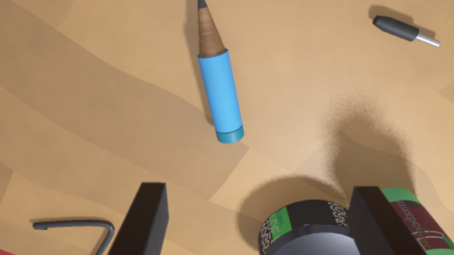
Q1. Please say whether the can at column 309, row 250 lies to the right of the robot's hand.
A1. yes

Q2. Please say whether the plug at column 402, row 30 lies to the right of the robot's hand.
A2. yes

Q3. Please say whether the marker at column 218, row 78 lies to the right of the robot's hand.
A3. no

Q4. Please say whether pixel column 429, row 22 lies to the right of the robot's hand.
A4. yes

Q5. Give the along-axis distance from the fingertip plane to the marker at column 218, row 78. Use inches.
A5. 4.0

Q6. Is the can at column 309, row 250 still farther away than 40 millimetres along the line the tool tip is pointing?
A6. yes

